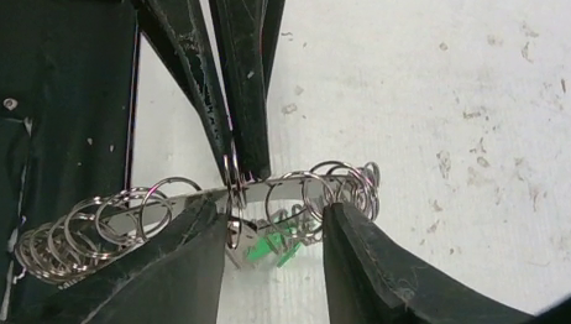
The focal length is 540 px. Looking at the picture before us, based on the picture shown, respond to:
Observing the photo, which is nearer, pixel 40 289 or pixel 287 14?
pixel 40 289

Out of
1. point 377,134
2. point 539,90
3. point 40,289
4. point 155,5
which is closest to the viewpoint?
point 155,5

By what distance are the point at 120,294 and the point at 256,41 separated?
8.5cm

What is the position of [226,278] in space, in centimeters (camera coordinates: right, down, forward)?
(-3.8, 7.5, 34.6)

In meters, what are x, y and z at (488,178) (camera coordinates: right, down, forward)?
(0.154, 0.012, 0.407)

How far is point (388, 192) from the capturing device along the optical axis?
38.7 cm

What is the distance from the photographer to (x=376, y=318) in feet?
0.246

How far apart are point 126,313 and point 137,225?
0.303 feet

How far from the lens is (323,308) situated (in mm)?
353

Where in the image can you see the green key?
(272, 247)

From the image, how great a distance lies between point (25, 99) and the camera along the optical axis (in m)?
0.354

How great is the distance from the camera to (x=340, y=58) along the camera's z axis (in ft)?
1.359

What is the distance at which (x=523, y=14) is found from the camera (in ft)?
1.525

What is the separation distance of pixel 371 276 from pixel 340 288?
0.080 feet

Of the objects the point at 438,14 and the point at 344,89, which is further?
the point at 438,14

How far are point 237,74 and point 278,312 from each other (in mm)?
232

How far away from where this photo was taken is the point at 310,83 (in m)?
0.402

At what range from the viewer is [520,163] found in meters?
0.417
